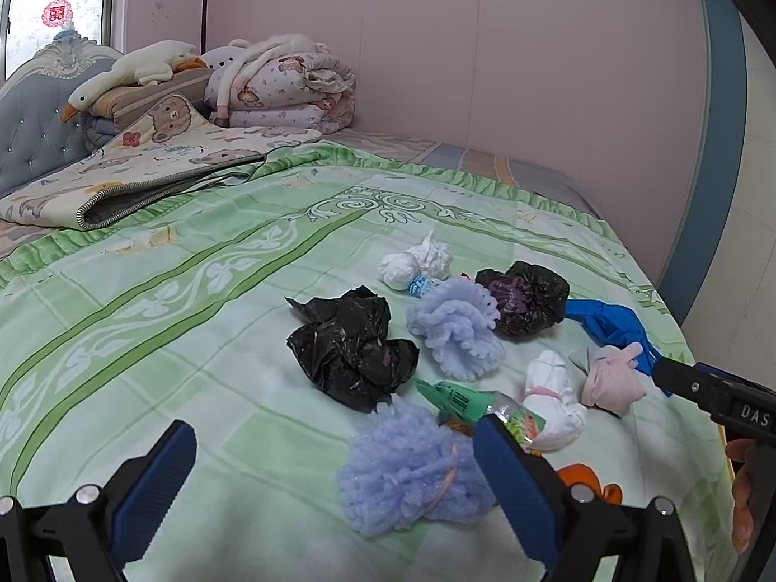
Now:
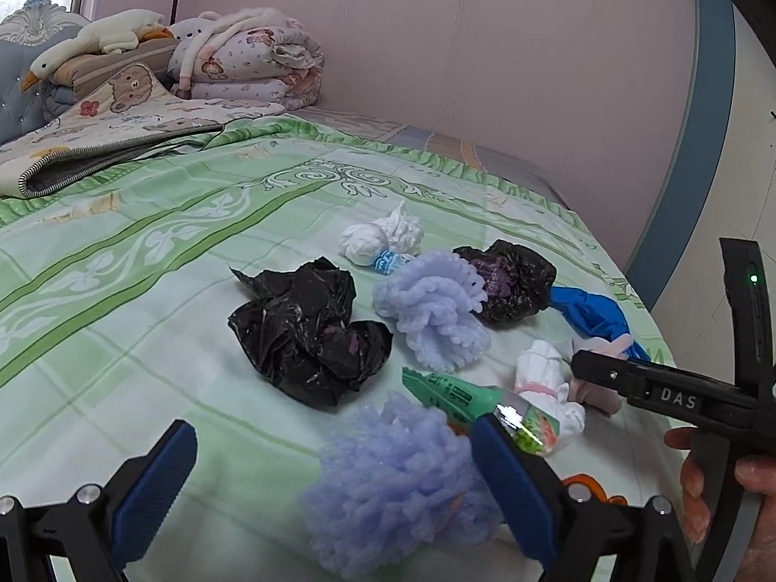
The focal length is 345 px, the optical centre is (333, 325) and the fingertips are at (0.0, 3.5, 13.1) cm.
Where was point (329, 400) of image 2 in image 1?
[368, 403]
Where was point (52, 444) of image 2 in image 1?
[139, 441]
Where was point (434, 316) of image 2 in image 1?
[454, 333]
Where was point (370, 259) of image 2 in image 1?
[405, 285]
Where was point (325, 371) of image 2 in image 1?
[364, 380]
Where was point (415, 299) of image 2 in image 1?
[438, 320]
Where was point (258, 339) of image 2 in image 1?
[311, 356]
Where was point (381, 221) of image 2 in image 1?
[414, 250]
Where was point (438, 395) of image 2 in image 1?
[443, 399]
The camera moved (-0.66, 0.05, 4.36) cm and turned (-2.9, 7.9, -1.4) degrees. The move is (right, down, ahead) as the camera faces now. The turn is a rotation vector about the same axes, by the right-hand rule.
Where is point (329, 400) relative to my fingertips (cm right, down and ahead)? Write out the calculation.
In image 1: (368, 403)
Lens distortion: small
Corrected for the turn = (368, 403) rotated by (2.9, -7.9, 1.4) degrees = (319, 385)
Shift in y = 385 - 400 = -15 px
Pixels from centre = 385 - 325 = 60 px
Depth = (focal length * move down - pixels from centre * move ahead) / shift = (345 * 0.05 - 60 * 4.36) / (-15) = (17.25 - 261.6) / (-15) = -244.35 / (-15) = 16.3 cm
Right of the camera = (x - centre x) * depth / focal length = (329 - 333) * 16.3 / 345 = -0.2 cm
Down from the camera = (y - centre y) * depth / focal length = (400 - 325) * 16.3 / 345 = 3.5 cm
From the fingertips = (right, down, depth) - fingertips = (-0.2, 3.5, 16.3) - (0.0, 3.5, 13.1) = (-0.2, 0.0, 3.2) cm
Between the fingers? no
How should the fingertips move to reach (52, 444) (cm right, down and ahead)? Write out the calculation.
In image 1: (139, 441)
Lens distortion: too large to triangulate
Depth by eye ≈ 11.7 cm
Right of the camera ≈ -13.6 cm
Down from the camera ≈ 5.8 cm
From the fingertips = (right, down, depth) - fingertips = (-13.6, 5.8, 11.7) - (0.0, 3.5, 13.1) = (-13.6, 2.3, -1.4) cm
Between the fingers? no
